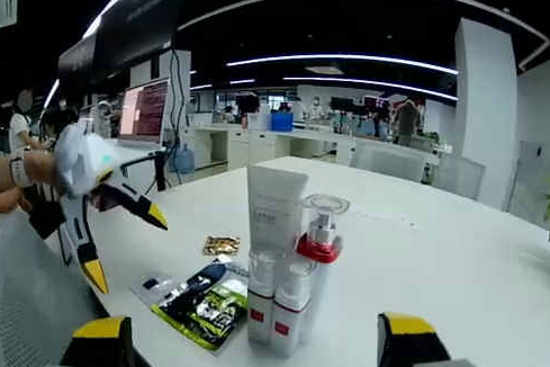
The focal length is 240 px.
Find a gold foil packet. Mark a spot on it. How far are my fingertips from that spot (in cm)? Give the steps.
Where the fingertips would meet: at (274, 309), depth: about 12.8 cm
Gold foil packet: at (216, 245), depth: about 43.7 cm
Ahead = object depth - fingertip depth = 43.7 - 12.8 = 30.9 cm
Right of the fingertips: about -8.2 cm
Down from the fingertips: about 0.7 cm
Total distance = sqrt(ahead^2 + right^2 + down^2) = sqrt(30.9^2 + (-8.2)^2 + 0.7^2) = 32.0 cm
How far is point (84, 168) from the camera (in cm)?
20.4
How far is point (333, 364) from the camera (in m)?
0.207
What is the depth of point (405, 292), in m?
0.301
